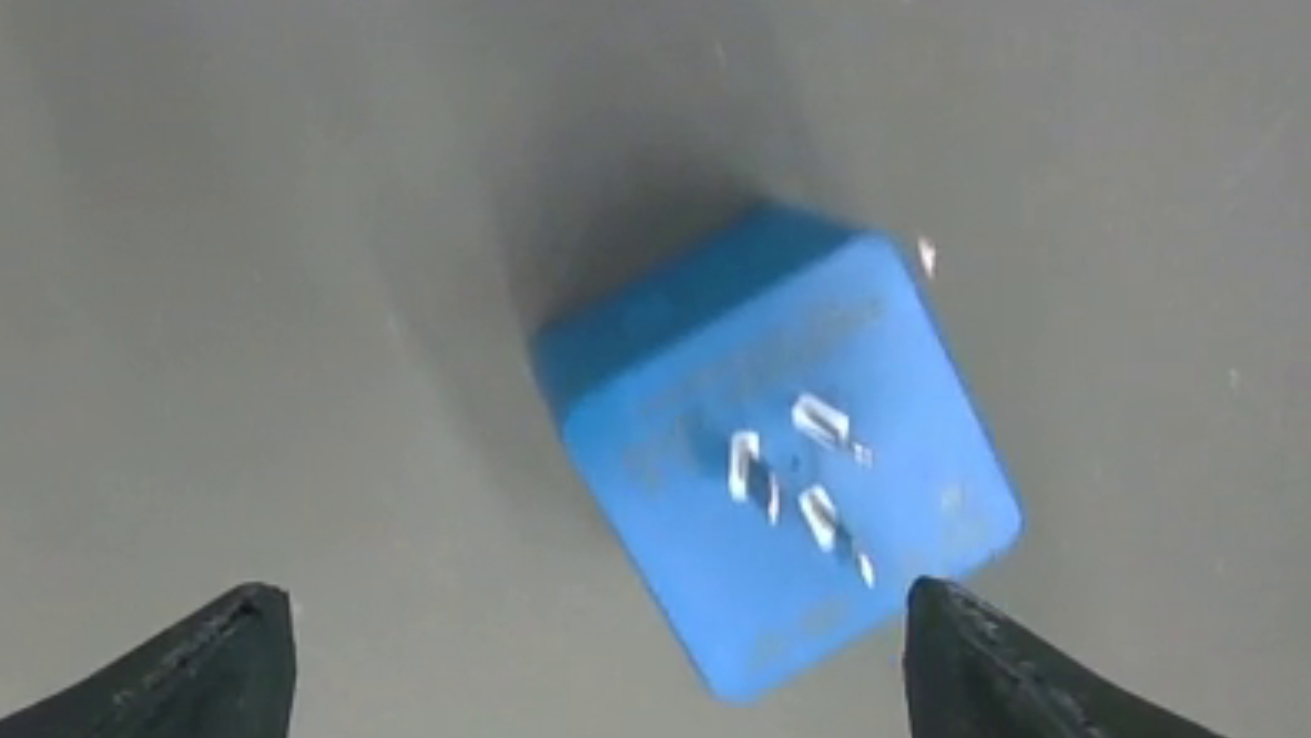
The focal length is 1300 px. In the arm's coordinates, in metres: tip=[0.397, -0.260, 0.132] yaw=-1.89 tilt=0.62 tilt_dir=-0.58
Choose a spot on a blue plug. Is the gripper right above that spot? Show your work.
Blue plug: pixel (763, 417)
Going straight down, the gripper lands at: (497, 389)
Gap right in the image ≈ 0.035 m
Gap up in the image ≈ 0.007 m, after correcting for the viewing angle (in raw pixels, the point is below the landing spot)
Image right, in the arm's axes = (cos(yaw), sin(yaw)) = (cos(-1.89), sin(-1.89)) = (-0.314, -0.949)
Image up, in the arm's axes = (-sin(yaw), cos(yaw)) = (0.949, -0.314)
Move = gap right × image right + gap up × image up = 0.035 × (-0.314, -0.949) + 0.007 × (0.949, -0.314) = (-0.004, -0.035) m
Target = tip + move = (0.397, -0.260) + (-0.004, -0.035) = (0.393, -0.295) m
Distance to move = √((-0.004)² + (-0.035)²) = 0.035 m
Lined up (within 0.02 m)? 0.035 ≥ 0.02, so no
